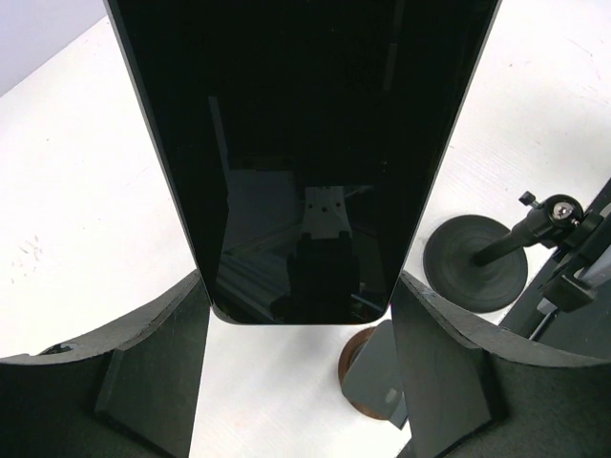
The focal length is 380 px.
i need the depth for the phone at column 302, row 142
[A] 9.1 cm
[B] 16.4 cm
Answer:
[A] 9.1 cm
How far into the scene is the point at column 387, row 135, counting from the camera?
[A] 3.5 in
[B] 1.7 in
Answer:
[A] 3.5 in
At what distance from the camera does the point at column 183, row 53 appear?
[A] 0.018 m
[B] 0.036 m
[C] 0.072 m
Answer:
[C] 0.072 m
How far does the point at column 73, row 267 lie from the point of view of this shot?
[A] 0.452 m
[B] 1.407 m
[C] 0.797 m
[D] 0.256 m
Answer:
[A] 0.452 m
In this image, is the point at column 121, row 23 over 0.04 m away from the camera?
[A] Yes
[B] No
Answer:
[A] Yes
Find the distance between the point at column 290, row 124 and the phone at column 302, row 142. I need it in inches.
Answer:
0.2 in
